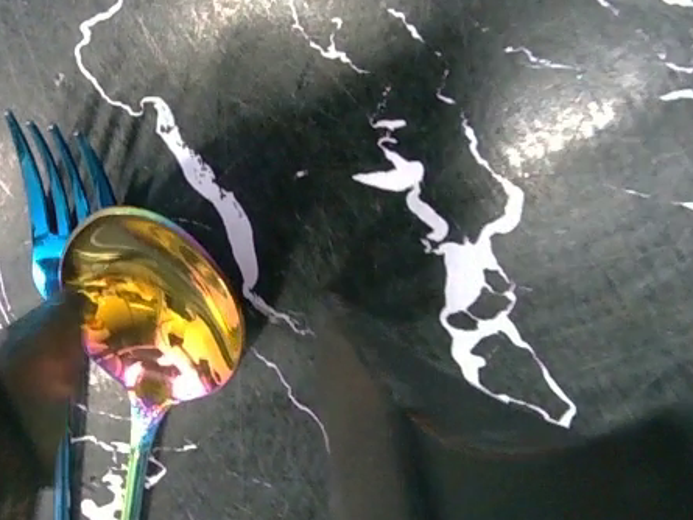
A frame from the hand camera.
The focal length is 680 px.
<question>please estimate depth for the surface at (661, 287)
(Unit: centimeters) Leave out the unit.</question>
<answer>14.7</answer>
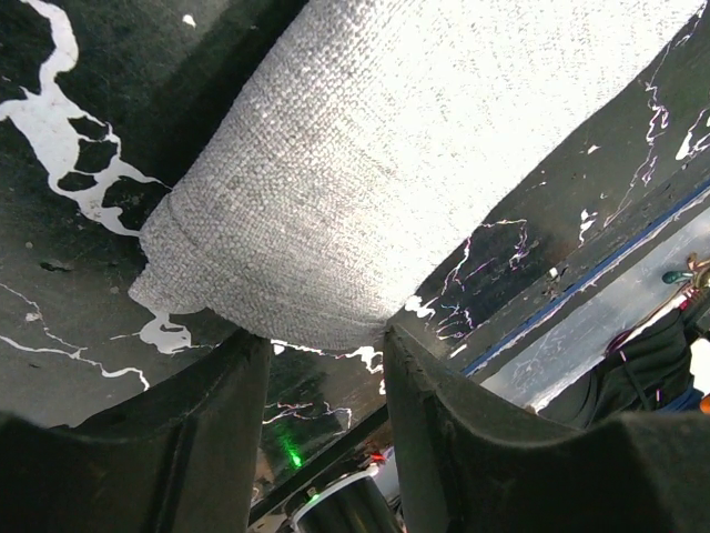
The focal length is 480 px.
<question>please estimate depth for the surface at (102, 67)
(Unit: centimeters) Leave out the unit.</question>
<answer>7.8</answer>
